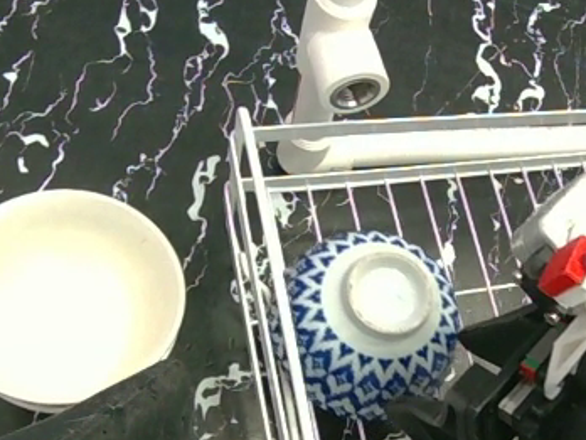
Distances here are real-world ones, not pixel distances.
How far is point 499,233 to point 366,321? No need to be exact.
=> approx. 20 centimeters
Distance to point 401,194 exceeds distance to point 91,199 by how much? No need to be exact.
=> approx. 13 centimeters
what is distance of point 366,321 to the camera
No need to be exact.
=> approx. 38 centimeters
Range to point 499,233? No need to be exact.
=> approx. 54 centimeters
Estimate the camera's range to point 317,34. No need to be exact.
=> approx. 39 centimeters
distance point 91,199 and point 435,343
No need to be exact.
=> approx. 20 centimeters
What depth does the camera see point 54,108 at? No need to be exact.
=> approx. 52 centimeters
